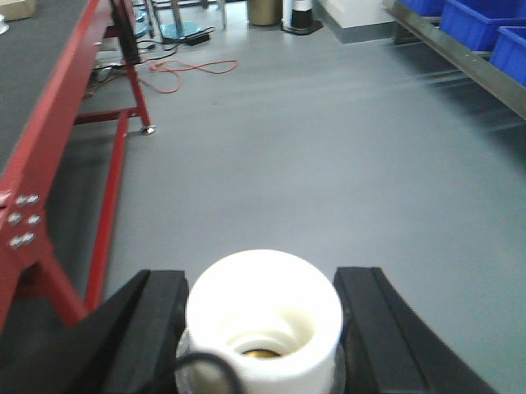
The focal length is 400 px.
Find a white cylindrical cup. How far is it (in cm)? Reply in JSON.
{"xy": [260, 301], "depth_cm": 12.3}
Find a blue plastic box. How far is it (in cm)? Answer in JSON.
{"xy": [508, 57], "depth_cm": 169.2}
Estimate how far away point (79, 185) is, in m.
1.87
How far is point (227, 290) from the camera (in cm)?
12.2
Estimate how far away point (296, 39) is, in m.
2.94
